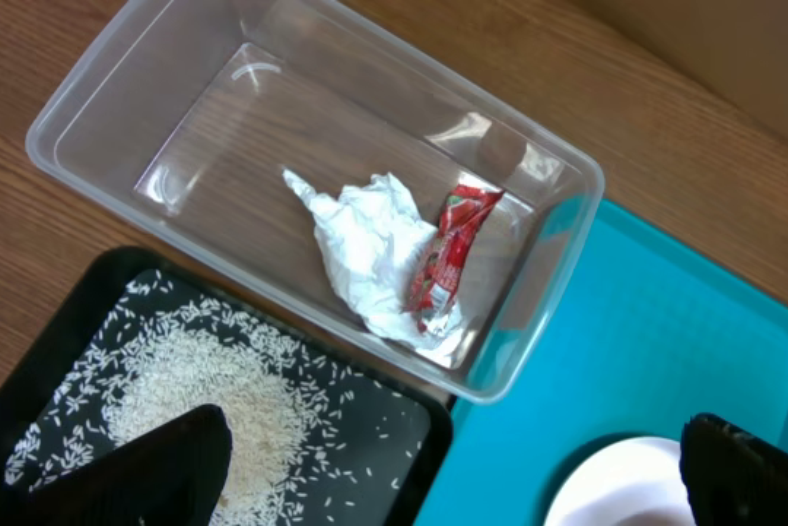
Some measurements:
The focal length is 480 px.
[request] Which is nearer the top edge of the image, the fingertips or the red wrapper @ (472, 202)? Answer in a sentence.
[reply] The red wrapper @ (472, 202) is closer to the top edge than the fingertips.
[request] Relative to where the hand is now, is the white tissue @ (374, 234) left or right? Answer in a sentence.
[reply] In this image, the white tissue @ (374, 234) sits on the gripper's left.
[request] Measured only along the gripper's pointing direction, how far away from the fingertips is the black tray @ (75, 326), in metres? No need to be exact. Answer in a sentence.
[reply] Ignoring sideways offset, the black tray @ (75, 326) is ahead of the fingertips along the gripper's pointing direction by 0.20m.
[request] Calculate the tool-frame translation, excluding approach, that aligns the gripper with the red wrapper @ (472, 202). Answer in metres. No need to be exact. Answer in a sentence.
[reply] In the end effector's frame, pointing the fingers straight at the red wrapper @ (472, 202) calls for a shift of 0.01m right and 0.05m down.
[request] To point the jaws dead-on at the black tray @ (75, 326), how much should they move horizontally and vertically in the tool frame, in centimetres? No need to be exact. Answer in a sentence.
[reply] The in-plane displacement from the gripper axis to the black tray @ (75, 326) amounts to 27cm left and 11cm down.
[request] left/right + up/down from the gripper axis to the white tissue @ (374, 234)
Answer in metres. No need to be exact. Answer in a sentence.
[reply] Aligning the claw with the white tissue @ (374, 234) in the gripper frame takes 0.06m left and 0.06m down.
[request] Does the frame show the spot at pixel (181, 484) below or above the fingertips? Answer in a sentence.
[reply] The spot at pixel (181, 484) appears below the fingertips in the frame.
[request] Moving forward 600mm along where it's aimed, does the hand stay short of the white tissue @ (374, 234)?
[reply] no
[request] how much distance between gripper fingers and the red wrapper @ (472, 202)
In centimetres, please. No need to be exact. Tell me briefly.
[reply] Straight-line range from the fingertips to the red wrapper @ (472, 202): 31cm.
